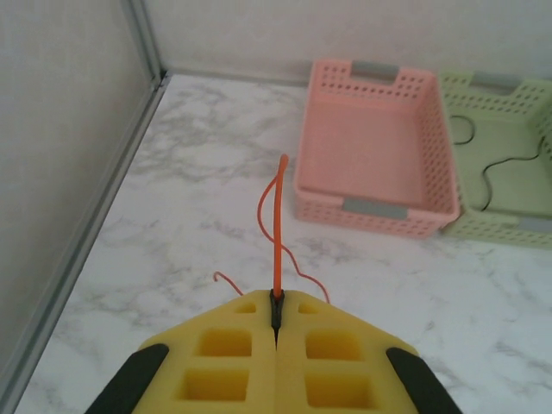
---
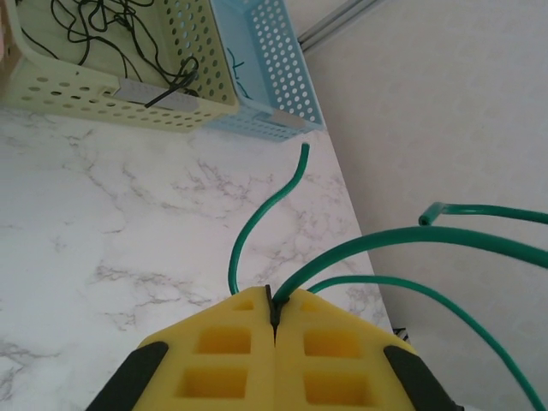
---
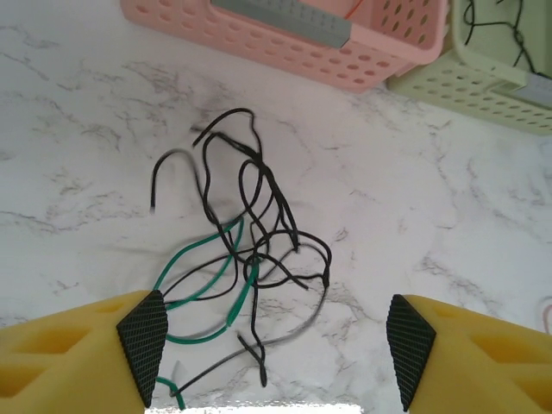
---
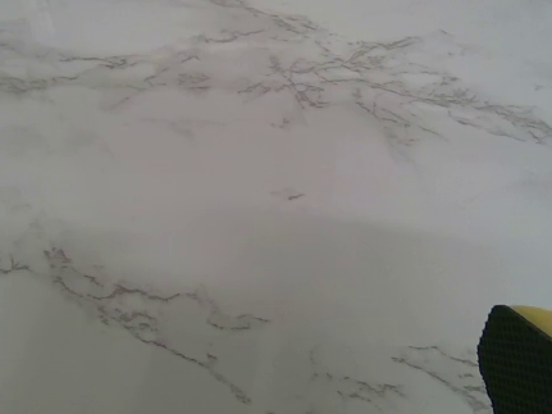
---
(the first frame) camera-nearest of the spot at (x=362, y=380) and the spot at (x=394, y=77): spot at (x=362, y=380)
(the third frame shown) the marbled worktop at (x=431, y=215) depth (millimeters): 298
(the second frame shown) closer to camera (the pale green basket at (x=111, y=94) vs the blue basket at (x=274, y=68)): pale green basket
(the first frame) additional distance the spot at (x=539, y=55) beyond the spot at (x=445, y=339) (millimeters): 159
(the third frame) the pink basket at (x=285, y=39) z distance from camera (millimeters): 218
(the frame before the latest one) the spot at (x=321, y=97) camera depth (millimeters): 276
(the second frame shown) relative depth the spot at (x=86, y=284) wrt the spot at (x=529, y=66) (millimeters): -321
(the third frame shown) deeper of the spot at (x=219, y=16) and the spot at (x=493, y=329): spot at (x=219, y=16)
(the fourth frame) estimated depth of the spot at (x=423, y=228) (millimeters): 190
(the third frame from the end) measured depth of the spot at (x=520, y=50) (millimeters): 599
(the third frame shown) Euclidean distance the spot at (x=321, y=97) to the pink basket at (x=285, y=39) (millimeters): 69
